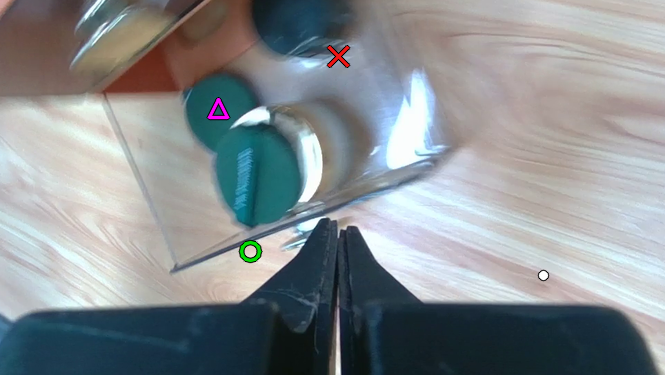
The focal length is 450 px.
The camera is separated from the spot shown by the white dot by 9.0 inches.
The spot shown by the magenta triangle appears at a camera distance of 11.4 inches.
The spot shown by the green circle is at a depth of 12.4 inches.
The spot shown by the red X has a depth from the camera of 10.1 inches.
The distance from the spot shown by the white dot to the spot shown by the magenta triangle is 8.5 inches.
